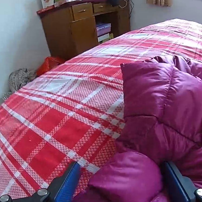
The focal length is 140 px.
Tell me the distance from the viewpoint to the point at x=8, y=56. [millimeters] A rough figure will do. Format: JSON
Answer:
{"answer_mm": 1321}
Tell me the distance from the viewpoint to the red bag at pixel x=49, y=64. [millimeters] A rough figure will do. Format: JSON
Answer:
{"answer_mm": 1443}
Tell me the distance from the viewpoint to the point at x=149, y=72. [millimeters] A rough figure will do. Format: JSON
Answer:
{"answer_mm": 129}
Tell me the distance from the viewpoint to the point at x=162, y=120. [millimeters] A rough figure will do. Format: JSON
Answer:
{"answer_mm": 100}
